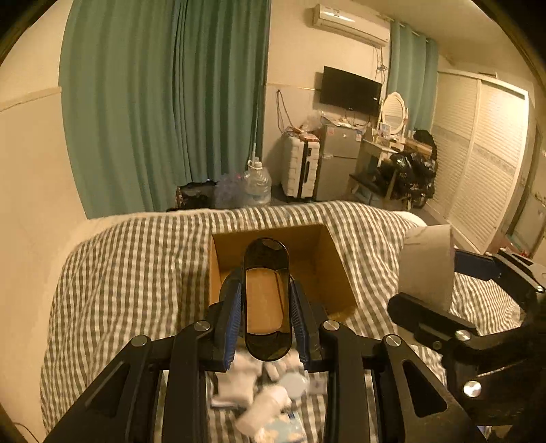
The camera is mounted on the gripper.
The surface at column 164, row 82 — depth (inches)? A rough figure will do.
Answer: 54 inches
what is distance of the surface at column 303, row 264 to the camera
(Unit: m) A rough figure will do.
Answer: 0.45 metres
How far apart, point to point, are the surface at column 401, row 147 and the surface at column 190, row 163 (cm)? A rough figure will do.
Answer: 236 centimetres
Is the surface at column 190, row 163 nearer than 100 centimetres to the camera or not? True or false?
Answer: False
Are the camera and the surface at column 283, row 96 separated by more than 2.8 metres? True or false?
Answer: False
